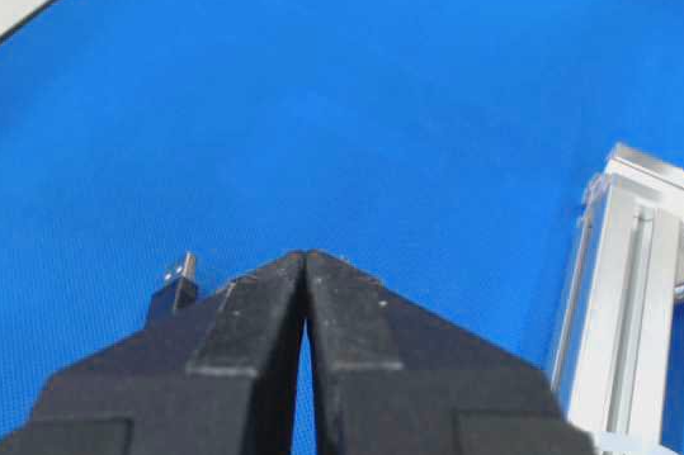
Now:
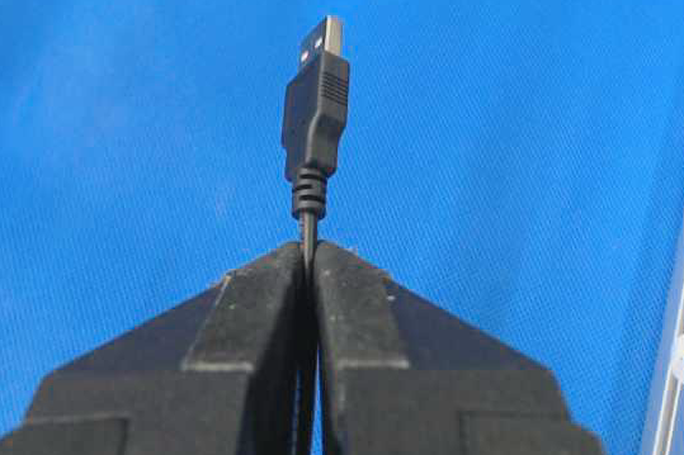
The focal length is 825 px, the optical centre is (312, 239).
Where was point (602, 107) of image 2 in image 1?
[474, 284]
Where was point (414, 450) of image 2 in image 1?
on the gripper
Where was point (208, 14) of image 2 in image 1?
[132, 167]
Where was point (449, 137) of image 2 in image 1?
hidden
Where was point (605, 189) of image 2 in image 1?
hidden
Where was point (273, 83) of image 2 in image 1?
[183, 229]
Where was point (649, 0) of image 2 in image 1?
[516, 206]
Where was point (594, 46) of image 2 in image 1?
[469, 235]
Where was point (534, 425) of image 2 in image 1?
on the gripper
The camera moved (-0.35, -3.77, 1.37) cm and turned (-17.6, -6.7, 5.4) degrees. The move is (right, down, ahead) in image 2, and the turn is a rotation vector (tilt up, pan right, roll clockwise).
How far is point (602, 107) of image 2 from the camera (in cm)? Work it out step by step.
In image 1: (474, 284)
Lens distortion: small
Corrected for the turn = (474, 284) rotated by (17.6, 6.7, -5.4) degrees = (577, 2)
Parallax in y = 2 - 107 = -105 px
Pixels from centre = 2 - 239 = -237 px
Depth = (focal length * move down - pixels from centre * move ahead) / parallax = (825 * (-3.77) - (-237) * 1.37) / (-105) = (-3110.25 - (-324.69)) / (-105) = -2785.56 / (-105) = 26.5 cm
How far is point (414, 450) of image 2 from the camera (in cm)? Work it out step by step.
In image 1: it moves with the camera, so can't triangulate
Estimated depth ≈ 7.8 cm
